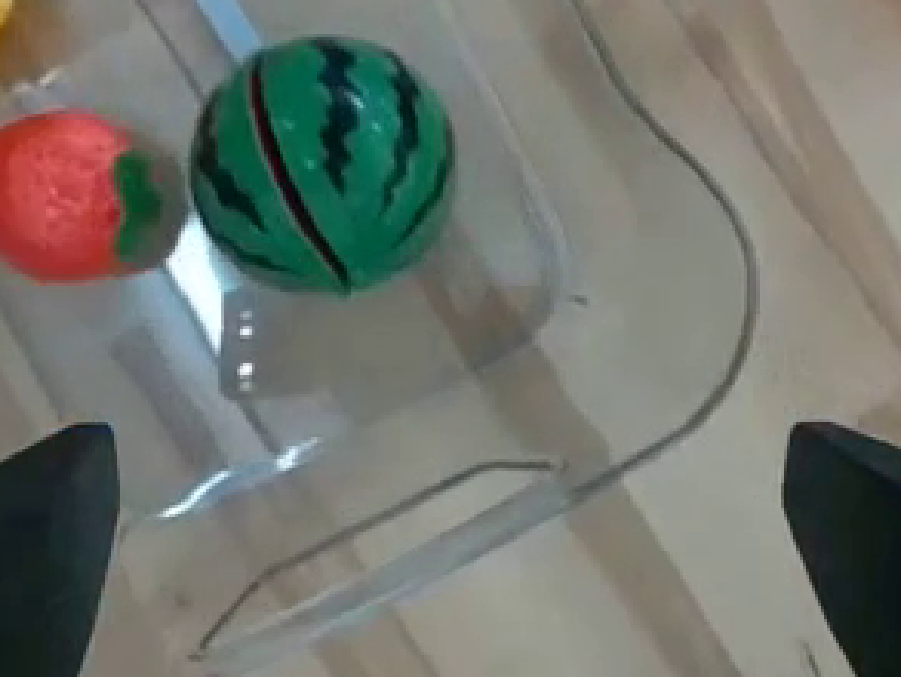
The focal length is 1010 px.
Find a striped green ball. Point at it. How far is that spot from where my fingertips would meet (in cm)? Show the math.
Where the fingertips would meet: at (482, 467), depth ≈ 10.9 cm
Striped green ball: at (324, 149), depth ≈ 21.2 cm
Ahead = object depth − fingertip depth = 21.2 − 10.9 = 10.3 cm
Right of the fingertips ≈ -2.3 cm
Down from the fingertips ≈ -4.9 cm
Total distance = √(ahead² + right² + down²) = √(10.3² + (-2.3)² + (-4.9)²) = 11.6 cm
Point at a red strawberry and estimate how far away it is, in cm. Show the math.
Position in the image: (53, 195)
Edge pixels: (27, 117), (78, 282)
Apparent size = √((78 − 27)² + (282 − 117)²) = 173 px
Physical size ≈ 4.0 cm
Depth = focal length × physical size ÷ apparent size = 1010 × 4.0 ÷ 173 = 23.4 cm
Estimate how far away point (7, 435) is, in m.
0.28
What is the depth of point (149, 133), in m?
0.28
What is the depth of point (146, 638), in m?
0.28
